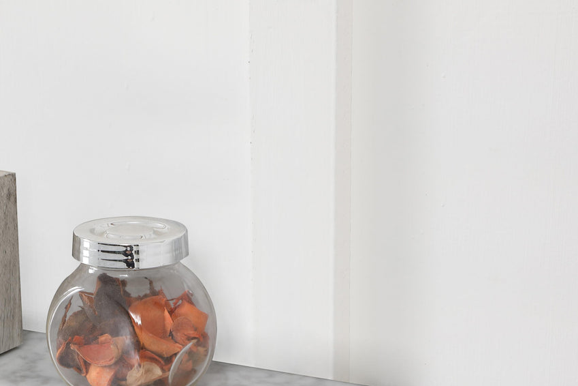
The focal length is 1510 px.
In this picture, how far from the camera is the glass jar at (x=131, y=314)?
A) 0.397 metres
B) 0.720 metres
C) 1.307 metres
B

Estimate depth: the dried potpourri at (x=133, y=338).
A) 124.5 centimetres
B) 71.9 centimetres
B

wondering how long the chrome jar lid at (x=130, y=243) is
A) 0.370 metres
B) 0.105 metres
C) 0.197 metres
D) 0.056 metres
D

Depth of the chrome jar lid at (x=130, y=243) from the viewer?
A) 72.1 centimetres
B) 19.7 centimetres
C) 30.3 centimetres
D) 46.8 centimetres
A

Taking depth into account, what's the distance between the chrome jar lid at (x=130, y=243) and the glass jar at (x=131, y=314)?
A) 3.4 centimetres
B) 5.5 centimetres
A

